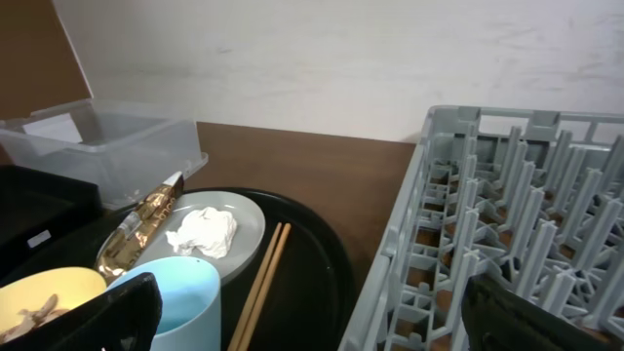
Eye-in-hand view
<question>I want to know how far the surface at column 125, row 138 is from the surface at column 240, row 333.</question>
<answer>Close to 31.2 cm.</answer>
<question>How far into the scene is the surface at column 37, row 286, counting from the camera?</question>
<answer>It's 29.1 cm away.</answer>
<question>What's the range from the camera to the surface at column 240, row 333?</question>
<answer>I'd say 27.3 cm.</answer>
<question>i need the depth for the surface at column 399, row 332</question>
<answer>Roughly 25.8 cm from the viewpoint.</answer>
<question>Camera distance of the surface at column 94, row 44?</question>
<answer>Around 85.8 cm.</answer>
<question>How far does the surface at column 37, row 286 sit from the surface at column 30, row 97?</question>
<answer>Looks like 76.9 cm.</answer>
